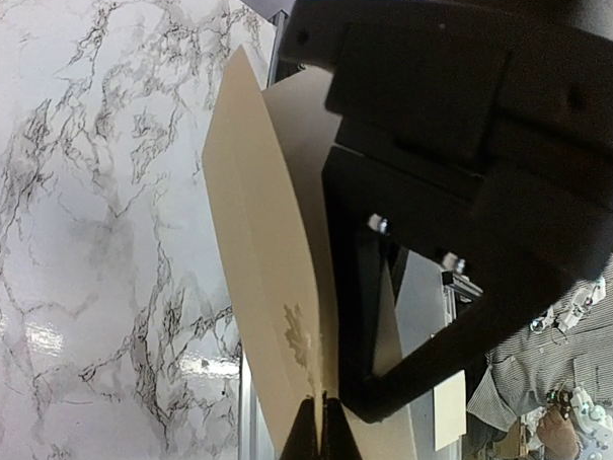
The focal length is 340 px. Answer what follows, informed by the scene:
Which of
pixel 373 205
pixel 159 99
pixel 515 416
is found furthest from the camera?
pixel 515 416

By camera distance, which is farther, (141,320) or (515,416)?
(515,416)

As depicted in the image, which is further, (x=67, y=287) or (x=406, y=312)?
(x=406, y=312)

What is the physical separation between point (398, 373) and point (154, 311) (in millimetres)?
203

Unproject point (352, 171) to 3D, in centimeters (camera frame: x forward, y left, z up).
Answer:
(8.0, -1.1, 1.4)

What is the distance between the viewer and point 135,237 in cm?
23.8

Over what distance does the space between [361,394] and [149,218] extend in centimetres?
21.7

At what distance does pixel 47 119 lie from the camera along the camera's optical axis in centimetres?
19.8

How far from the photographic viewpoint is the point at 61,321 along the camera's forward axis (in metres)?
0.18

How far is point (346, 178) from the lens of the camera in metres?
0.08

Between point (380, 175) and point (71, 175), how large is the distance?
0.764 ft

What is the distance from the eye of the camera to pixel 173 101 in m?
0.29

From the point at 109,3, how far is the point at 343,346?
0.37 metres

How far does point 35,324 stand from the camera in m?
0.17

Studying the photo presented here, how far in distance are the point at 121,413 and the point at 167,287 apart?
4.05 inches

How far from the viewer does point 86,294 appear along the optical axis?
19.9cm

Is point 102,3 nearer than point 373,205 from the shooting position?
No

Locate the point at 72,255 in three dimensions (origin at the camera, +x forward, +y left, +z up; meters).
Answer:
(0.197, 0.161, -0.017)

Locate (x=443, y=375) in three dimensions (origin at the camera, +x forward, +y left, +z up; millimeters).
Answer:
(78, -35, -37)

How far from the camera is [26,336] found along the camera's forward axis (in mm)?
159

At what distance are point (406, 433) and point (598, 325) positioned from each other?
39.32 inches

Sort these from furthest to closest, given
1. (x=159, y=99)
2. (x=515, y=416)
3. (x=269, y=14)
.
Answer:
1. (x=515, y=416)
2. (x=269, y=14)
3. (x=159, y=99)

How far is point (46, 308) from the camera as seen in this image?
17.4cm
